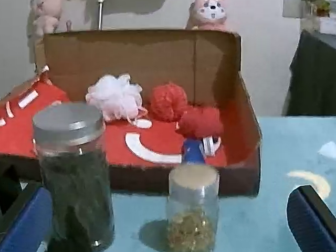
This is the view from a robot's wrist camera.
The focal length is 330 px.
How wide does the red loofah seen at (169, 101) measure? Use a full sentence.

Width-wise, the red loofah seen at (169, 101) comes in at 0.070 metres.

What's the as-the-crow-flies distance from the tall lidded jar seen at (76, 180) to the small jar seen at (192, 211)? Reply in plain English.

Straight-line distance, the tall lidded jar seen at (76, 180) to the small jar seen at (192, 211): 0.093 metres.

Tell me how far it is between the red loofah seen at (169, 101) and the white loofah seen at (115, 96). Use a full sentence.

Taking depth into account, the red loofah seen at (169, 101) and the white loofah seen at (115, 96) are 0.084 metres apart.

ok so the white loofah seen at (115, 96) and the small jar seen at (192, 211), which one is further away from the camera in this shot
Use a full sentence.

Given the white loofah seen at (115, 96) and the small jar seen at (192, 211), the farther one from the lens is the white loofah.

